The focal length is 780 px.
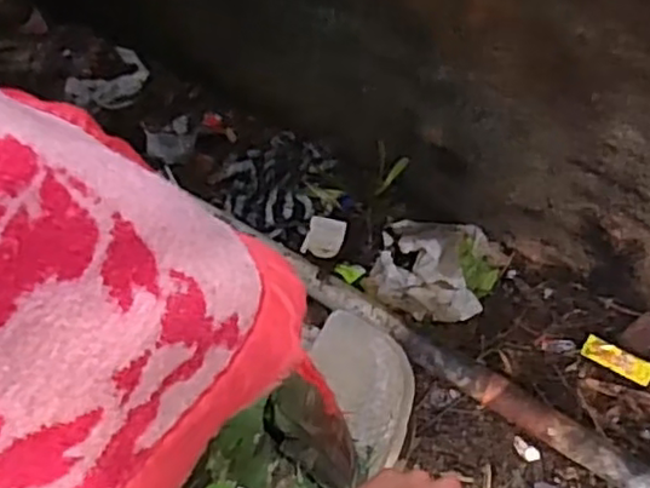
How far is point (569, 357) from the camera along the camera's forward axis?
129.3 centimetres

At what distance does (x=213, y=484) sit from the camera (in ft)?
1.41

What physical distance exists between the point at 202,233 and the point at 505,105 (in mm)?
882

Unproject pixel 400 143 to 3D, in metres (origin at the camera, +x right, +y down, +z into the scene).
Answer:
(0.135, -0.178, 1.385)

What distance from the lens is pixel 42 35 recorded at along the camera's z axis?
1893 millimetres

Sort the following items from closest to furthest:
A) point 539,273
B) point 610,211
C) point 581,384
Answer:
point 610,211 < point 581,384 < point 539,273

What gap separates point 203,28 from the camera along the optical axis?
5.123ft

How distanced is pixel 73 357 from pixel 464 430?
3.710 feet

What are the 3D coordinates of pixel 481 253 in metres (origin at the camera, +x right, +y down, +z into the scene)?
(0.291, 0.018, 1.426)

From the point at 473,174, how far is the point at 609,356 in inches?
15.25

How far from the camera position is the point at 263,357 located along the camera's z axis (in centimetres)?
31.0

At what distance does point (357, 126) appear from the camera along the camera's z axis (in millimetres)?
1455

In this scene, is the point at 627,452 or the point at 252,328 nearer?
the point at 252,328

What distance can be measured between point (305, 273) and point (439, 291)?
244mm

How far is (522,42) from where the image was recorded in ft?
3.27

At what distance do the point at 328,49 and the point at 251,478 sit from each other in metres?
0.97

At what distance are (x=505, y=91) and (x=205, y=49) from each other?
2.325ft

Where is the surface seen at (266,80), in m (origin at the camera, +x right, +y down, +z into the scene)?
(-0.108, -0.317, 1.564)

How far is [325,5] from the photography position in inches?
48.30

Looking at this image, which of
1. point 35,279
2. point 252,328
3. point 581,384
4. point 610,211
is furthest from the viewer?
point 581,384

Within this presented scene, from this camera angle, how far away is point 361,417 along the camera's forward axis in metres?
0.74

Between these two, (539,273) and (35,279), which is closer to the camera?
(35,279)

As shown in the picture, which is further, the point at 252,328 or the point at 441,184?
the point at 441,184
